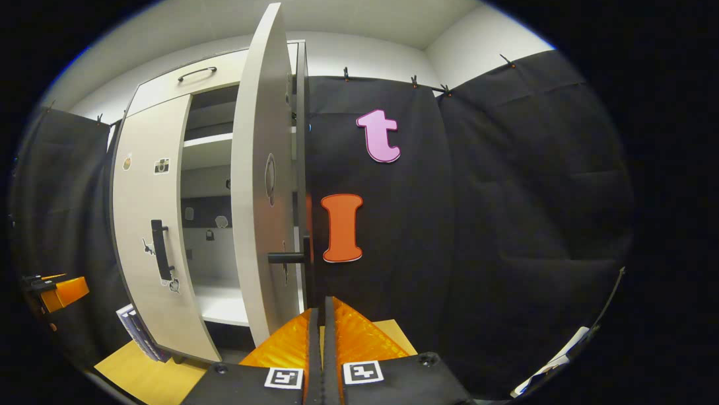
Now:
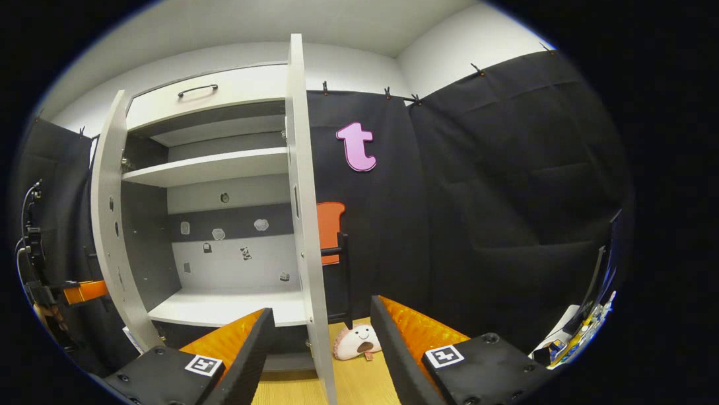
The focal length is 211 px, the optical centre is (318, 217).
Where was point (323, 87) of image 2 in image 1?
[344, 73]
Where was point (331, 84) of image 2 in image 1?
[353, 70]
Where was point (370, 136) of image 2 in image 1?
[394, 125]
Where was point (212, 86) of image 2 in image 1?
[211, 68]
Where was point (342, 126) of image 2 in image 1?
[364, 113]
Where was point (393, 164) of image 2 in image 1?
[418, 157]
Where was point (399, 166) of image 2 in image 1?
[425, 159]
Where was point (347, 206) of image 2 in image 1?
[365, 200]
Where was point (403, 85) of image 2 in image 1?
[432, 76]
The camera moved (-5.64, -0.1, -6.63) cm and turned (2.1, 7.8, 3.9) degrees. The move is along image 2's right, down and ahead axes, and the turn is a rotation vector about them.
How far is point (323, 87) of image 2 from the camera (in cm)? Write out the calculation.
Match in image 1: (344, 73)
Lens distortion: too large to triangulate
Depth: about 86.7 cm
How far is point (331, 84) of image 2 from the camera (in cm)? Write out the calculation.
Match in image 1: (353, 70)
Lens distortion: too large to triangulate
Depth: about 91.3 cm
